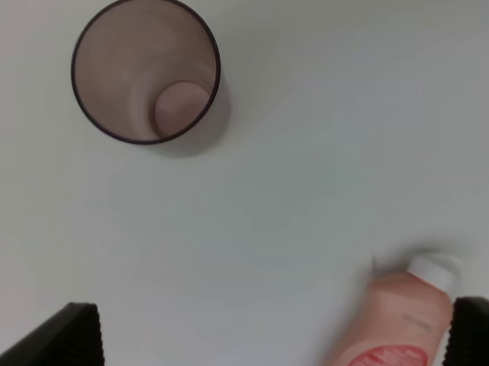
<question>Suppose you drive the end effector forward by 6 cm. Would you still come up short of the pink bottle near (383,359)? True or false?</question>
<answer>true</answer>
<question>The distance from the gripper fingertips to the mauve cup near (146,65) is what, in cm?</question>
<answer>Roughly 22.3 cm.</answer>
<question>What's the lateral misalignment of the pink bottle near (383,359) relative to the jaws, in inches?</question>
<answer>Estimate: 2.7 in right.</answer>
